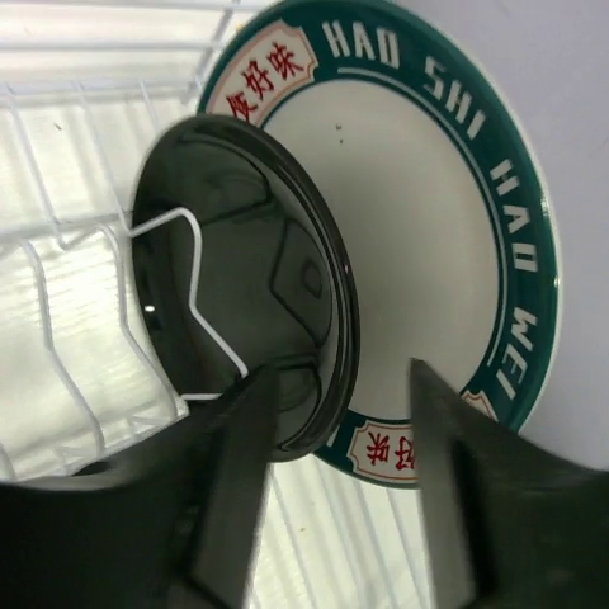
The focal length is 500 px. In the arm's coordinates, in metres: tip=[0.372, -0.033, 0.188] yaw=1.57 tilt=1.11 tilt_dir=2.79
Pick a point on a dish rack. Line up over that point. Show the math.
Dish rack: at (69, 88)
Where the gripper would land: (192, 375)
Gap right in the image ≈ -0.070 m
Gap up in the image ≈ 0.148 m
Image right, in the arm's axes = (cos(yaw), sin(yaw)) = (cos(1.57), sin(1.57)) = (0.001, 1.000)
Image up, in the arm's axes = (-sin(yaw), cos(yaw)) = (-1.000, 0.001)
Move = gap right × image right + gap up × image up = -0.070 × (0.001, 1.000) + 0.148 × (-1.000, 0.001) = (-0.148, -0.070) m
Target = tip + move = (0.372, -0.033) + (-0.148, -0.070) = (0.224, -0.103) m
Distance to move = √((-0.148)² + (-0.070)²) = 0.164 m
Lined up before the move (within 0.02 m)? 0.164 ≥ 0.02, so no
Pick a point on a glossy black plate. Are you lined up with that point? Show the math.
Glossy black plate: at (277, 294)
Where the gripper would land: (192, 375)
Gap right in the image ≈ 0.002 m
Gap up in the image ≈ 0.030 m
Image right, in the arm's axes = (cos(yaw), sin(yaw)) = (cos(1.57), sin(1.57)) = (0.001, 1.000)
Image up, in the arm's axes = (-sin(yaw), cos(yaw)) = (-1.000, 0.001)
Move = gap right × image right + gap up × image up = 0.002 × (0.001, 1.000) + 0.030 × (-1.000, 0.001) = (-0.030, 0.002) m
Target = tip + move = (0.372, -0.033) + (-0.030, 0.002) = (0.342, -0.031) m
Distance to move = √((-0.030)² + 0.002²) = 0.030 m
Lined up (within 0.02 m)? 0.030 ≥ 0.02, so no
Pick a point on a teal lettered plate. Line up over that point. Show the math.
Teal lettered plate: at (412, 149)
Where the gripper would land: (192, 375)
Gap right in the image ≈ 0.033 m
Gap up in the image ≈ 0.079 m
Image right, in the arm's axes = (cos(yaw), sin(yaw)) = (cos(1.57), sin(1.57)) = (0.001, 1.000)
Image up, in the arm's axes = (-sin(yaw), cos(yaw)) = (-1.000, 0.001)
Move = gap right × image right + gap up × image up = 0.033 × (0.001, 1.000) + 0.079 × (-1.000, 0.001) = (-0.079, 0.033) m
Target = tip + move = (0.372, -0.033) + (-0.079, 0.033) = (0.293, 0.000) m
Distance to move = √((-0.079)² + 0.033²) = 0.086 m
Lined up before the move (within 0.02 m)? 0.086 ≥ 0.02, so no
